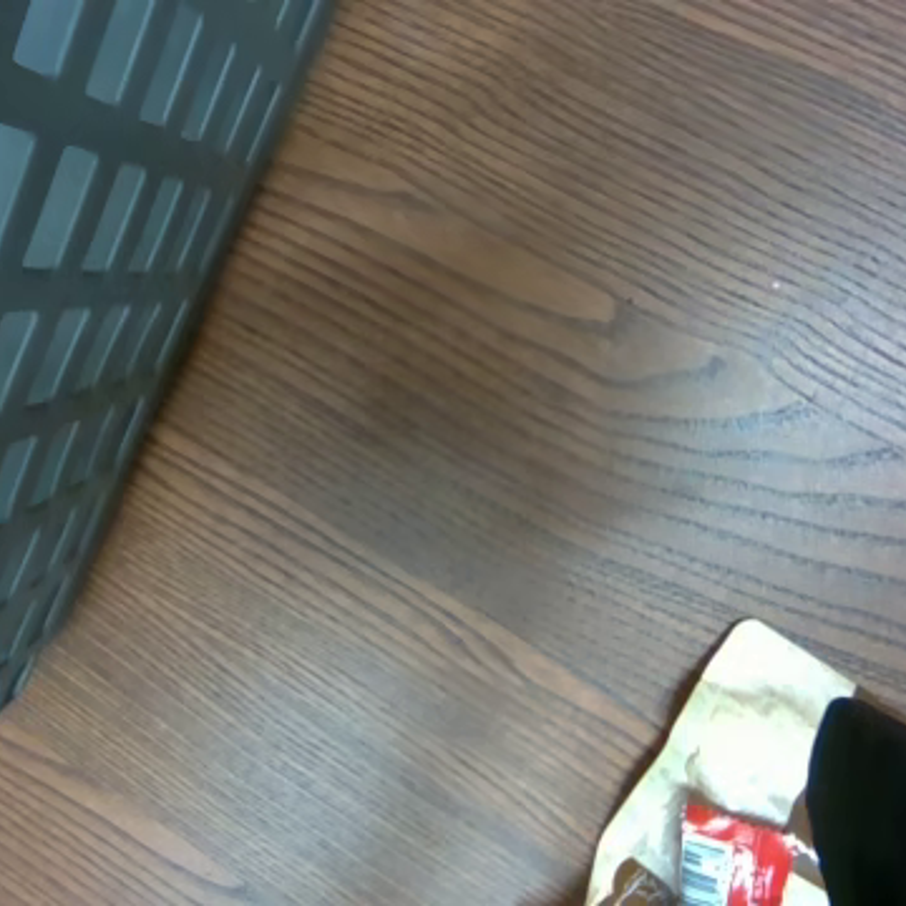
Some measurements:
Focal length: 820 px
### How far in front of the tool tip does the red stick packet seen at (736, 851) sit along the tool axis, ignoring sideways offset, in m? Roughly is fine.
approx. 0.13 m

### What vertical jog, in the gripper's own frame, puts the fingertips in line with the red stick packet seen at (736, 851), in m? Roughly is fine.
0.19 m down

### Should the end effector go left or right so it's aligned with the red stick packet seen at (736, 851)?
right

